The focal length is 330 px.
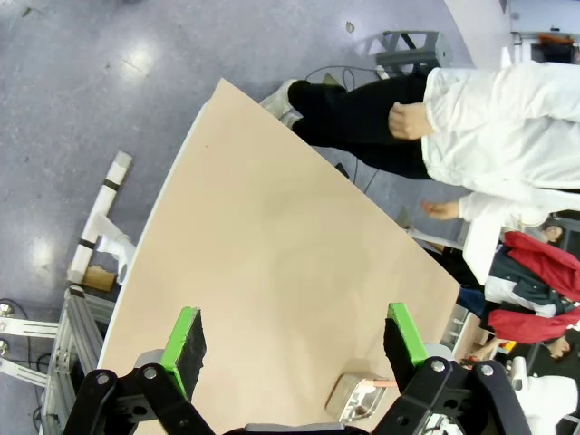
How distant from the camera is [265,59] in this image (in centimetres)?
139.2

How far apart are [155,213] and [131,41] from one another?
98.9cm

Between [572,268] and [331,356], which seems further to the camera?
[572,268]

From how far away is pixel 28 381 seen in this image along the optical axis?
818 mm

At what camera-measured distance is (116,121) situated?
1014mm

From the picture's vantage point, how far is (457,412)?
0.334ft

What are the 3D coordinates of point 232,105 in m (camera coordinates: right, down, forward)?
(-0.073, -0.151, 0.404)

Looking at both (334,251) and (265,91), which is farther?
(265,91)

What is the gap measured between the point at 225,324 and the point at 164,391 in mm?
378

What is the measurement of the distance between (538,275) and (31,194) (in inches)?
98.09

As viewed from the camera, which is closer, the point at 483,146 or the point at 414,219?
the point at 483,146

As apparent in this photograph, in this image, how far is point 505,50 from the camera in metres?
4.179

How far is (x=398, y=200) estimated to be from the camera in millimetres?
2221

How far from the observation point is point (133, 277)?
0.355m

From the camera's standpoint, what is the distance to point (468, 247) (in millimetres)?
1175

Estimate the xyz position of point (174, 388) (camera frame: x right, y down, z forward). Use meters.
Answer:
(-0.038, 0.055, 0.095)

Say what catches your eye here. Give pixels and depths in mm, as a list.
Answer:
- glossy floor (137,63): 1017 mm

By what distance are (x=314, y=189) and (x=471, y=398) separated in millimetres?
446
